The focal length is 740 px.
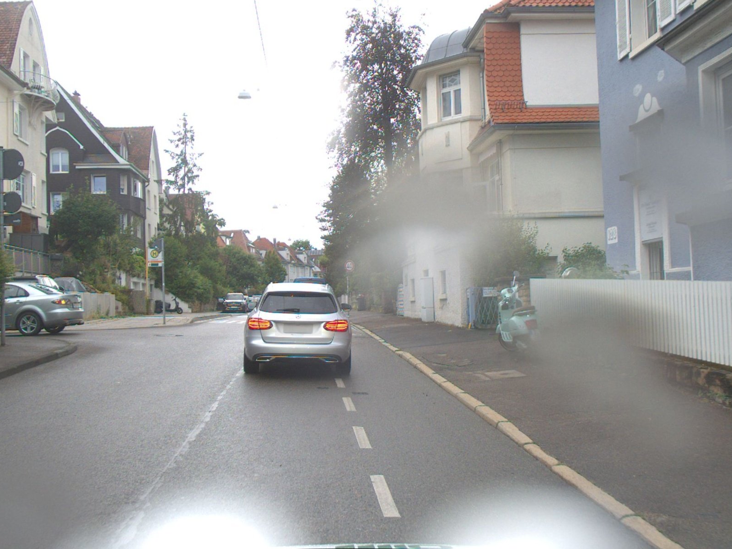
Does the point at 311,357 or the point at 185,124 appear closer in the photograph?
the point at 311,357

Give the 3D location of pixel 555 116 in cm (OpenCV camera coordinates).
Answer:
(549, -438, 2150)

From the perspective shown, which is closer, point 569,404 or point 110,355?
point 569,404

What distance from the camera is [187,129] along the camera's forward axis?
6589 cm

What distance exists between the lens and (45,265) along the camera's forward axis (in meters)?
33.9

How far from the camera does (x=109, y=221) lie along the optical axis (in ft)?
122

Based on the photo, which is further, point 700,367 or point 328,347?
point 328,347

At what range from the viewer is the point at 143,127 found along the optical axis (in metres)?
69.4

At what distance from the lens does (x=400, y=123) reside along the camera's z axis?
36180mm

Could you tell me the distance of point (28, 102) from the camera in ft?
123

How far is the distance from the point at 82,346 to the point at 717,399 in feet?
40.8

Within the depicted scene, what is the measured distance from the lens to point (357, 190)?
32.9 metres

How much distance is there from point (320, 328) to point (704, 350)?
529 cm

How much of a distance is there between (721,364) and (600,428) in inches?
81.6

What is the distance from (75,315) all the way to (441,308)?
1102 centimetres

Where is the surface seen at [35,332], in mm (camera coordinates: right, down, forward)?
(-8728, 1458, 19396)

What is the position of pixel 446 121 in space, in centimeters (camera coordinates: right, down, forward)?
(270, -492, 2493)

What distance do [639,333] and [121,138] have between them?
5840cm

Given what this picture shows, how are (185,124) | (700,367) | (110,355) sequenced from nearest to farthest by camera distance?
1. (700,367)
2. (110,355)
3. (185,124)

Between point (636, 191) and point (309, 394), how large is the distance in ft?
26.1

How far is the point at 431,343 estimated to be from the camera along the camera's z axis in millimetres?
16877

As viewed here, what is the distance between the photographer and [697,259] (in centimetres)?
1025

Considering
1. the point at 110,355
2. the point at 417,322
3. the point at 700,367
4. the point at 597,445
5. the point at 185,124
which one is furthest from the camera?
the point at 185,124
